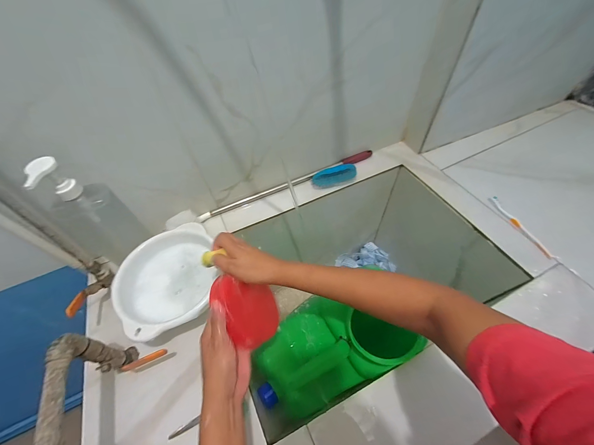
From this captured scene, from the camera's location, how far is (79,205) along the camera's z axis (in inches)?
17.06

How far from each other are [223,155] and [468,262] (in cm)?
65.8

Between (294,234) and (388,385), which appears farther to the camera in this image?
(294,234)

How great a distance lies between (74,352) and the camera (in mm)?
349

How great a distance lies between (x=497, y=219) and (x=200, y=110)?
27.70 inches

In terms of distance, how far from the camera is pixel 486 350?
0.212m

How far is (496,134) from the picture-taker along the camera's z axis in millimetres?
807

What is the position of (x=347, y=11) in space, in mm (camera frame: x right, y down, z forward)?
(140, -585, 693)

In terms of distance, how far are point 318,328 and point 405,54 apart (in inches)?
27.99

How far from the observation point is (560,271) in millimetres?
513

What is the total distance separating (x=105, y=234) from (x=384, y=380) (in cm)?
58.9

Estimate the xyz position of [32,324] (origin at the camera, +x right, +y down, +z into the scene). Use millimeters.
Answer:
(-845, 326, 798)

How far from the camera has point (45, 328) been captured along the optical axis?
2.723ft

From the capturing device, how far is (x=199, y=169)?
1.849 ft

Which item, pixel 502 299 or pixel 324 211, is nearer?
pixel 502 299

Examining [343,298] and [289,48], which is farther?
[289,48]

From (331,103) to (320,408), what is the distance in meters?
0.629

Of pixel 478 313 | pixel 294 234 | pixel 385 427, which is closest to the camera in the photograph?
pixel 478 313

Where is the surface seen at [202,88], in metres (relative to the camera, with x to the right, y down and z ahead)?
(-0.168, -0.239, 0.445)

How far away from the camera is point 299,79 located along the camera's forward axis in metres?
0.509

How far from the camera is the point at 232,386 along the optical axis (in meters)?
0.309

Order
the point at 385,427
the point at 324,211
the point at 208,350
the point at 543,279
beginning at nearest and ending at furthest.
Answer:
the point at 208,350, the point at 385,427, the point at 543,279, the point at 324,211

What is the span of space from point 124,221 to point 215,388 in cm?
39.7
